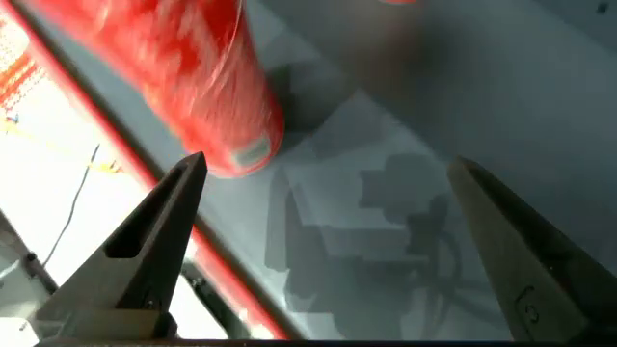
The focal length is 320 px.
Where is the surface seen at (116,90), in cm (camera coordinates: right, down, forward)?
(-15.0, -6.5, 24.6)

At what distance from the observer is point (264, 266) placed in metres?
0.21

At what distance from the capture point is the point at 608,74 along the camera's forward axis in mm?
243

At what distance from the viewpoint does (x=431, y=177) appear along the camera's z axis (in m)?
0.22

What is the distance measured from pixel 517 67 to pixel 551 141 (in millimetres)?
64

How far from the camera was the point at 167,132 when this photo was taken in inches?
9.22

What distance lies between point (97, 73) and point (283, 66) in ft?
0.49

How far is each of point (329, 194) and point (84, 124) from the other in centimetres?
19.6

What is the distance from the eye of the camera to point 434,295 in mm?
199

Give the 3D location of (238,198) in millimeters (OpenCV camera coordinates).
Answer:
(-48, 17, 222)

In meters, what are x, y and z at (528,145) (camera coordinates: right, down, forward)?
(0.162, -0.021, 0.228)

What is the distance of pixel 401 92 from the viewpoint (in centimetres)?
24.4

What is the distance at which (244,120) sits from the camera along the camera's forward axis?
169mm

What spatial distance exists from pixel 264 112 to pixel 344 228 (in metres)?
0.09

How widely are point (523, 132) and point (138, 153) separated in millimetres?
286

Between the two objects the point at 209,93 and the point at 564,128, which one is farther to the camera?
the point at 564,128

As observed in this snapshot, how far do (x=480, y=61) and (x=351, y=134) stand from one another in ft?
0.41

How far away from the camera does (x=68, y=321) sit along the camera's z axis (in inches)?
2.39

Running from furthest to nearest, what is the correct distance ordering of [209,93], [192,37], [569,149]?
[569,149]
[209,93]
[192,37]

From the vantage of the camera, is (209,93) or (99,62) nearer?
(209,93)

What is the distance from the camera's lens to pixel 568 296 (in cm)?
6.7

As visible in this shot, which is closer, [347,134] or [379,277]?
[379,277]

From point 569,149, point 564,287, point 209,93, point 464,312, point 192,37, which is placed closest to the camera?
point 564,287
